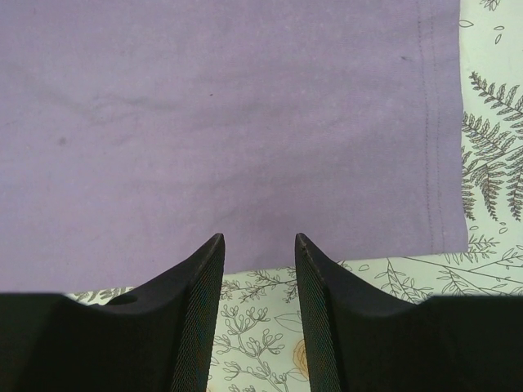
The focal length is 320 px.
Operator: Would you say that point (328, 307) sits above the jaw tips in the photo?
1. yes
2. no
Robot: 2. no
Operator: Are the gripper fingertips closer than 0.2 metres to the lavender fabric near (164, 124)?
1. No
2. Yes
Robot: 2. Yes
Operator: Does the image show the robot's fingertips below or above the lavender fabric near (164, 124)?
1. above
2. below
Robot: 2. below
